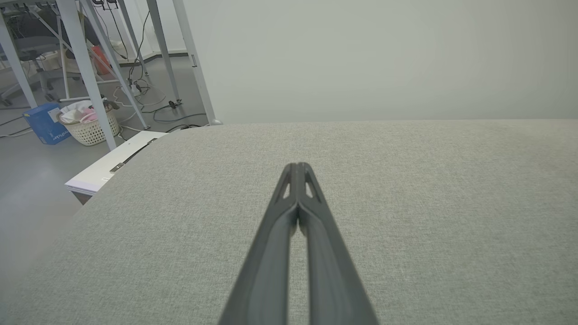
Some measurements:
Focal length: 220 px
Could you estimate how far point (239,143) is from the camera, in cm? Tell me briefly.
The z-distance from the camera to point (239,143) is 40.6 cm.
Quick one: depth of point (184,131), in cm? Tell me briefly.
Point (184,131) has a depth from the camera of 50.2 cm.
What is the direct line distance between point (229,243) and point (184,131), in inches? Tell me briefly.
The distance of point (229,243) from point (184,131) is about 13.7 in.
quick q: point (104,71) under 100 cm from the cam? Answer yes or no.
No.
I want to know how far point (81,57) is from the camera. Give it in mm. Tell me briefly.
In camera coordinates, point (81,57) has a depth of 798 mm.
